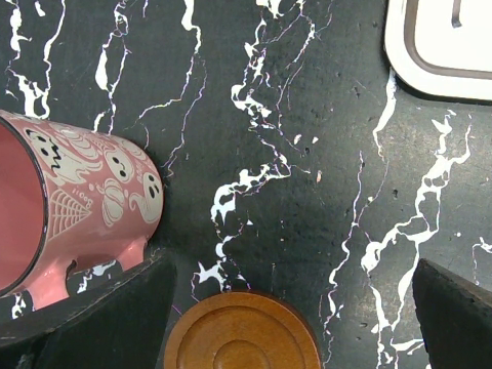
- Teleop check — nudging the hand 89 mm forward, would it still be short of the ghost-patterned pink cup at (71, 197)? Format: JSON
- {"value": false}
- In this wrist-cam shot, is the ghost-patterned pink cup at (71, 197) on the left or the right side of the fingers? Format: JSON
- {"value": "left"}
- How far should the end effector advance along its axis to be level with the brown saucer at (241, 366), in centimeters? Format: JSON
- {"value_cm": 1.7}
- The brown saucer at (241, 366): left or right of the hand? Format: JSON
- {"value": "left"}
